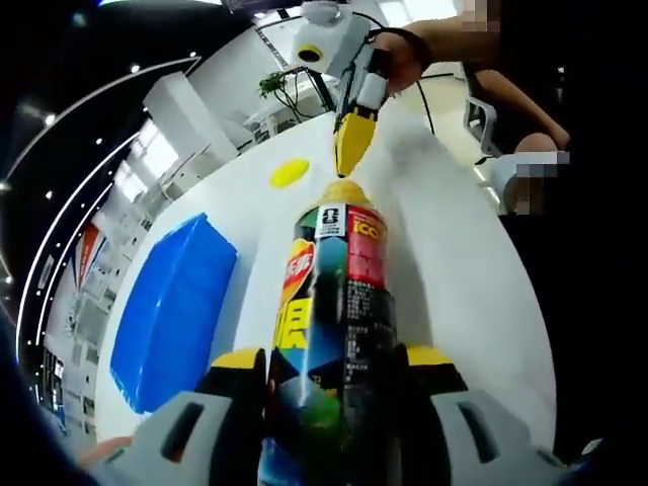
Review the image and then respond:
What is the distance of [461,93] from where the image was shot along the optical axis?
81.48 inches

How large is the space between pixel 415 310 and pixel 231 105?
15.595 feet

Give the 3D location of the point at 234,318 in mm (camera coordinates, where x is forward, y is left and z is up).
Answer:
(198, 101, -75)

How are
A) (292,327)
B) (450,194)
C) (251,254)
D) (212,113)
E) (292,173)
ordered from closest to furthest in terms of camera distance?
(292,327) < (450,194) < (251,254) < (292,173) < (212,113)

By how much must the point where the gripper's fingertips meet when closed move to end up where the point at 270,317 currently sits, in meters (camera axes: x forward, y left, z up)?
(0.058, 0.052, -0.014)

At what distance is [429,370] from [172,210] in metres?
0.951

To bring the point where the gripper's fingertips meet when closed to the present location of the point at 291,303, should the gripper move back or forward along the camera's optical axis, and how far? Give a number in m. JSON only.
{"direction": "back", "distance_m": 0.029}

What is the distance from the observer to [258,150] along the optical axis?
552 millimetres

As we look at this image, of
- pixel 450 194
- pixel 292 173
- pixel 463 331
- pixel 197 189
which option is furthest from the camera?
pixel 197 189

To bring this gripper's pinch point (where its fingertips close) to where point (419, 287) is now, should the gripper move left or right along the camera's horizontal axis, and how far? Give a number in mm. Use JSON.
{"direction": "right", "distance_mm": 68}

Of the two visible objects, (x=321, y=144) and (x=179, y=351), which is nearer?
(x=179, y=351)

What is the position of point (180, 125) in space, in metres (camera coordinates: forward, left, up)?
(2.781, 2.845, 2.298)

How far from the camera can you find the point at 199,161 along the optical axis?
105.65 inches

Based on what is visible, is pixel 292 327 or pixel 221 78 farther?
pixel 221 78

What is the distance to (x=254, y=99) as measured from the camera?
3.291 metres

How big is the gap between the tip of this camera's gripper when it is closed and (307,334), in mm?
46

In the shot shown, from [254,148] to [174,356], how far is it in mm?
628

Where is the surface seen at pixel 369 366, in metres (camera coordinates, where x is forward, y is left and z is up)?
(0.073, -0.015, -0.046)

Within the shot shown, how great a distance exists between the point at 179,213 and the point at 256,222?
503mm

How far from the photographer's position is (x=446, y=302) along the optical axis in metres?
0.131

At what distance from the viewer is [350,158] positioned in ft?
0.573

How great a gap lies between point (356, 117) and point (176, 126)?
14.836 ft

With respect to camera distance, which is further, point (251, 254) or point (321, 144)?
point (321, 144)

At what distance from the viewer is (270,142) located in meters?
0.552

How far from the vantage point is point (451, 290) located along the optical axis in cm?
13.4

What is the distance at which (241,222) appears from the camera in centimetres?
31.4

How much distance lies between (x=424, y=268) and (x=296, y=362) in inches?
4.74
